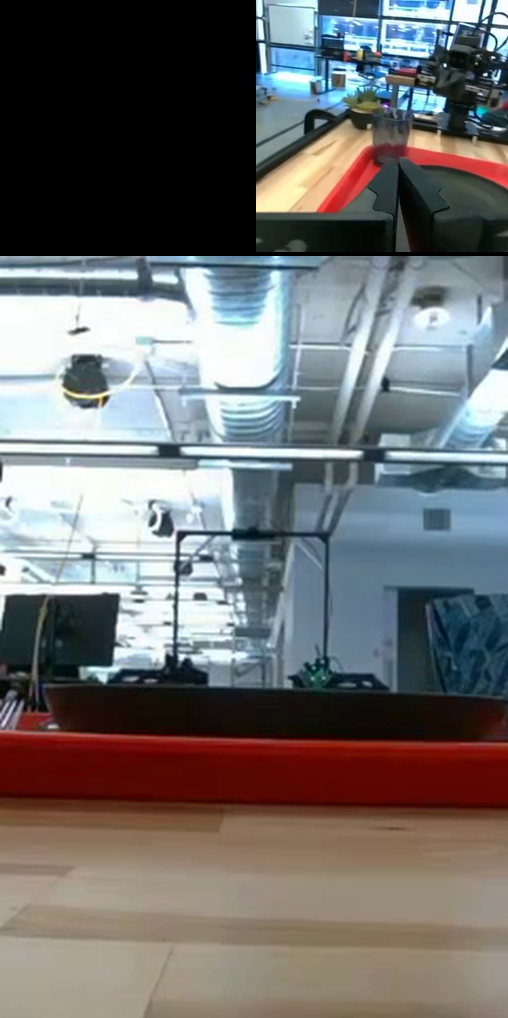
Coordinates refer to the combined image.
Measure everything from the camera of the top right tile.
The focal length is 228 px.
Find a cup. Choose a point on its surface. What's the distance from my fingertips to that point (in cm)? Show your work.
Where the fingertips would meet: pixel (396, 168), depth ~ 11.0 cm
Cup: pixel (393, 137), depth ~ 44.3 cm
Forward = object depth - fingertip depth = 44.3 - 11.0 = 33.3 cm
Right of the fingertips ~ 2.3 cm
Down from the fingertips ~ -0.3 cm
Total distance = sqrt(forward**2 + right**2 + down**2) = sqrt(33.3**2 + 2.3**2 + (-0.3)**2) = 33.4 cm
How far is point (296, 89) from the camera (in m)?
4.21
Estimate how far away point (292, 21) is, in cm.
404.8
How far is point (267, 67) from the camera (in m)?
4.37
